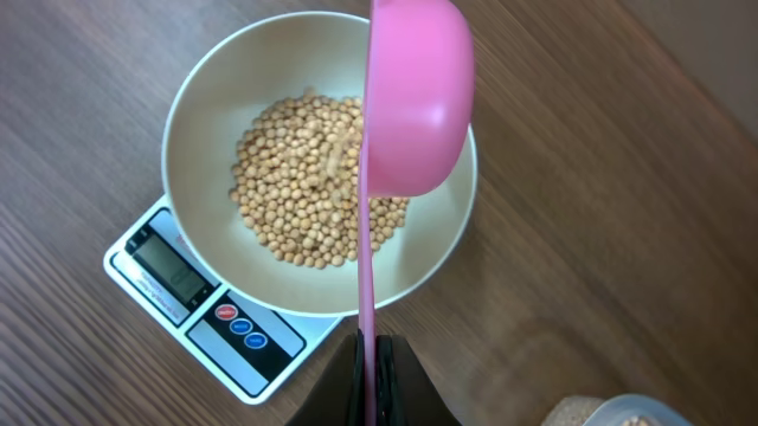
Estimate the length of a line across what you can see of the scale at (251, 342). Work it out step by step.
Physical span ≈ 15.3 cm
Edge pixels: (137, 221), (299, 366)
Apparent span = √((299 - 137)² + (366 - 221)²) = 217 px
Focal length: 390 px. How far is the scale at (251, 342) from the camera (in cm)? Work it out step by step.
Depth = focal length · physical span / apparent span = 390 · 15.3 / 217 = 27.5 cm
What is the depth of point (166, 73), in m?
0.297
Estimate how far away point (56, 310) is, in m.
0.268
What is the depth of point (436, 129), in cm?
11.4
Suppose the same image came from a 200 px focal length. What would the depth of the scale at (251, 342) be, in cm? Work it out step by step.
Depth = focal length · physical span / apparent span = 200 · 15.3 / 217 = 14.1 cm
